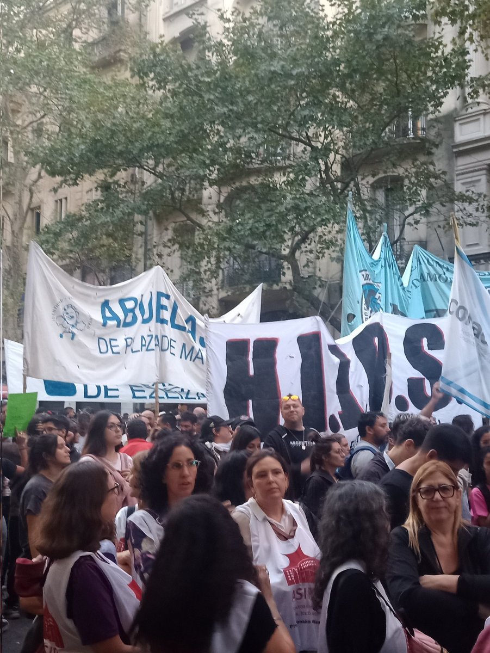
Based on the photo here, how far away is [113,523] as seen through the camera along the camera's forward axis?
308 cm

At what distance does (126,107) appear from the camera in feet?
53.5

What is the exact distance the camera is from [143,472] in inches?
140

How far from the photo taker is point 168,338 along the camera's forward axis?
312 inches

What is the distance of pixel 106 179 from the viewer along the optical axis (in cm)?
1686

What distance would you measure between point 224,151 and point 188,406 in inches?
210

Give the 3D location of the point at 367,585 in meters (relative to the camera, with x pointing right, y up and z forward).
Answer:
(0.40, -0.84, 2.60)

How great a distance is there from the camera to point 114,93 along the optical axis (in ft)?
54.3

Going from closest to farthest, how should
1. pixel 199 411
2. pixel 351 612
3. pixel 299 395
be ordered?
pixel 351 612 → pixel 299 395 → pixel 199 411

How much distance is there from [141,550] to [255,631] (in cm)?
127

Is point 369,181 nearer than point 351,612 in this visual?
No

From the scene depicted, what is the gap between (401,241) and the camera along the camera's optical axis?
17.8 metres

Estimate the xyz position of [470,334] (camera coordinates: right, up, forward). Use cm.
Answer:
(168, -6, 599)

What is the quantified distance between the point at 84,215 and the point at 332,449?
13.3m

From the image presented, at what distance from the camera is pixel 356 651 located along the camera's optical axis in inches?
99.3

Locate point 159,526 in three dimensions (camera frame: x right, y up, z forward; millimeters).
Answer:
(-350, -819, 3293)

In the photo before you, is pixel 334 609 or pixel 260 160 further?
pixel 260 160

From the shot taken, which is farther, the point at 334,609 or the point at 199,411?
the point at 199,411

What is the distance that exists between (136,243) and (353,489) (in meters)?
15.7

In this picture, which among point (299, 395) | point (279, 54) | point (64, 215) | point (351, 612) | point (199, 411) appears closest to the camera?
point (351, 612)

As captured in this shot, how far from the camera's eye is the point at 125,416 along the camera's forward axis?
14164 mm

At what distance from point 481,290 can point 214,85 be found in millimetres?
10935

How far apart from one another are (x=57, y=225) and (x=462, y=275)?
12.3 metres
